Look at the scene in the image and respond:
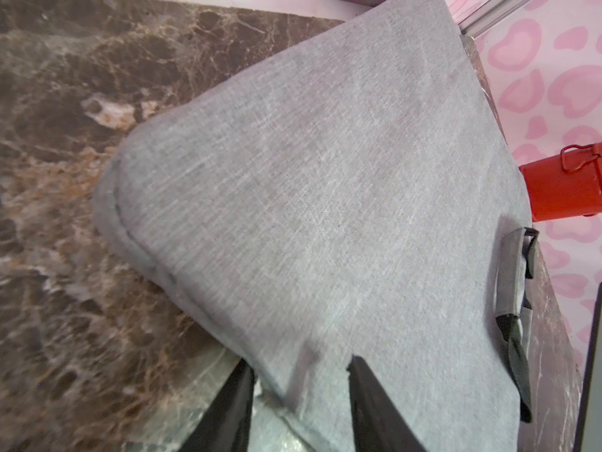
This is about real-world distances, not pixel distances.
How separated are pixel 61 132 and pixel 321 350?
125 millimetres

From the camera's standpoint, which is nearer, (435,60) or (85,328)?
(85,328)

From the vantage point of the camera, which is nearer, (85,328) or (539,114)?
(85,328)

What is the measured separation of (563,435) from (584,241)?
31.6cm

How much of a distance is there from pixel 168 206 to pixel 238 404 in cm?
5.7

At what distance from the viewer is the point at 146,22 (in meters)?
0.116

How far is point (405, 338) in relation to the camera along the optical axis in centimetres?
13.6

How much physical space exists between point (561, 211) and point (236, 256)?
500mm

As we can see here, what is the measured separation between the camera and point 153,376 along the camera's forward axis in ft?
0.314

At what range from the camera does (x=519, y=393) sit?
203mm

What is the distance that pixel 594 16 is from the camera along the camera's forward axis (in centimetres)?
37.4

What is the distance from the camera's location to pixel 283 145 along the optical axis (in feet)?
0.352

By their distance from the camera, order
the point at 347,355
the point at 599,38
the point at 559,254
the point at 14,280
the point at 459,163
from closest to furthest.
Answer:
the point at 14,280, the point at 347,355, the point at 459,163, the point at 599,38, the point at 559,254

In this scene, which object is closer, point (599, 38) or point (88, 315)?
point (88, 315)

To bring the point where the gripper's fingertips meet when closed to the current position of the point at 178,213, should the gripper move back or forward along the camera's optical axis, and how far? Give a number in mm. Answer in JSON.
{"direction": "back", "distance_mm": 17}

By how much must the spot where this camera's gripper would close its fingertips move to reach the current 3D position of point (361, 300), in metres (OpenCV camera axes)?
(0.029, -0.017, 0.026)

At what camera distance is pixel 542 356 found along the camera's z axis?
14.80 inches

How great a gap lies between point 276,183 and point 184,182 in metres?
0.035

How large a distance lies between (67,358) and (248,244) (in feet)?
0.222

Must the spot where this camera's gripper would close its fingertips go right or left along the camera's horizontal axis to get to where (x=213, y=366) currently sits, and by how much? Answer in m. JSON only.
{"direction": "left", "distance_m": 0.038}

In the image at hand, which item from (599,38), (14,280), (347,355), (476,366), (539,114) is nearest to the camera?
(14,280)

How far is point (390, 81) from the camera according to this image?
0.555ft

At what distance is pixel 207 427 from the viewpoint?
0.207 ft

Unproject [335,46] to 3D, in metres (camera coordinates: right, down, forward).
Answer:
(0.019, -0.095, 0.142)

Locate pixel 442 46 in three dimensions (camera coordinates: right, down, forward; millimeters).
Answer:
(133, -157, 236)

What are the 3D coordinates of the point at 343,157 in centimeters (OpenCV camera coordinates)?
(2.2, -3.3, 12.9)

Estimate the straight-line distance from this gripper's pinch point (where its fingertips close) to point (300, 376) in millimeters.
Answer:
3
